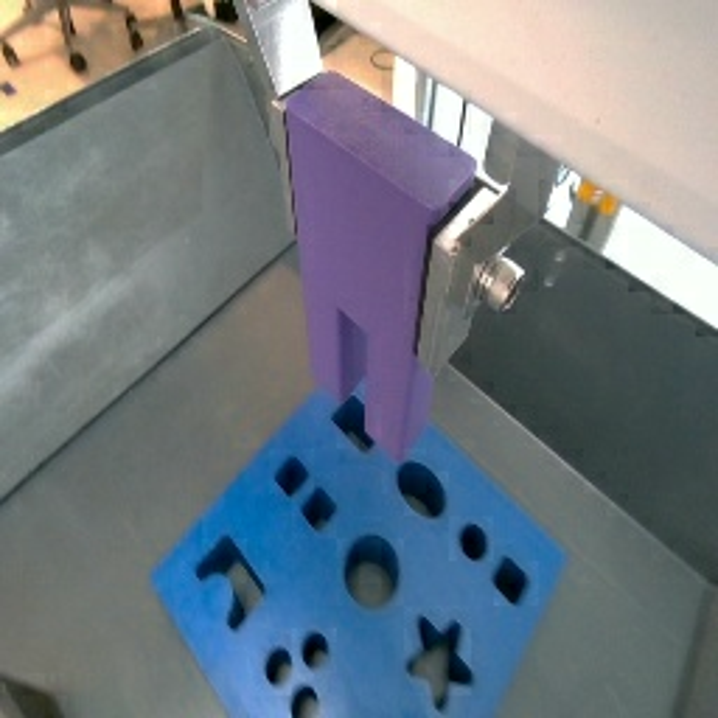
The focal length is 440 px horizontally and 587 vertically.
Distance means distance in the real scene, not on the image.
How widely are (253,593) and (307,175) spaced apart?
0.313 meters

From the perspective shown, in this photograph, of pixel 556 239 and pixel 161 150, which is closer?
pixel 556 239

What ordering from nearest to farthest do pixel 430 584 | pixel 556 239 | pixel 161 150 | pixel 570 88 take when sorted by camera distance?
pixel 570 88 → pixel 430 584 → pixel 556 239 → pixel 161 150

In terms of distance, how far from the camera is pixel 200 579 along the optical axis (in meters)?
0.339

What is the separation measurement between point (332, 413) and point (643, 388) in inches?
10.29

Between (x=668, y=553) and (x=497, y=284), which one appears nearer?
(x=497, y=284)

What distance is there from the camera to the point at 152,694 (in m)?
0.337

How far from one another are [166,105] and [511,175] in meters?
0.509

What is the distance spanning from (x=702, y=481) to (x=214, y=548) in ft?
1.292

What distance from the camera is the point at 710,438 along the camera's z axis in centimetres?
33.5

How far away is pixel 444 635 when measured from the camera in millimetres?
324

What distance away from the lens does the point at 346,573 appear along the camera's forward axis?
0.352 m

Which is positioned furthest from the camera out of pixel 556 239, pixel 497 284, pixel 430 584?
pixel 556 239

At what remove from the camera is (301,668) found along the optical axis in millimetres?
301

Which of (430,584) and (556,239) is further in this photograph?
(556,239)

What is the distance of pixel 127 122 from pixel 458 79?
504 millimetres

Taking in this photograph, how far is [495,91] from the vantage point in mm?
74

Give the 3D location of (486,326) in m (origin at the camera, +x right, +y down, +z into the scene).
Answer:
(0.137, -0.025, 0.441)

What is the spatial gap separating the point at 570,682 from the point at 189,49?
2.050 ft

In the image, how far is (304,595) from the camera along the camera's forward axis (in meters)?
0.323

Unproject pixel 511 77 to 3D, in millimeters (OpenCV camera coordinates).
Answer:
(26, -34, 71)

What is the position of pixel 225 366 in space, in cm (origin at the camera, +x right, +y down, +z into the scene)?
(-13.8, 0.6, 48.5)

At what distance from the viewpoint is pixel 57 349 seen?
433 millimetres
